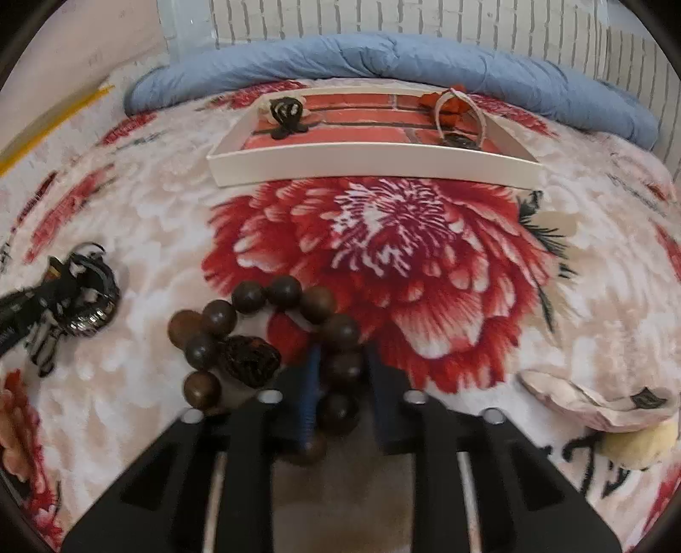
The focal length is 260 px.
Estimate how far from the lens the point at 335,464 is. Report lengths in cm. 9.2
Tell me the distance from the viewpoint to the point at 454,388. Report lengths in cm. 11.0
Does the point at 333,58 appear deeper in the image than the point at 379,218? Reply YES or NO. YES
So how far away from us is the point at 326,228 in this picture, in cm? 17.4
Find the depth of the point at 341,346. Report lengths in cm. 11.0
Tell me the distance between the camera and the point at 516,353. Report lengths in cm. 11.8
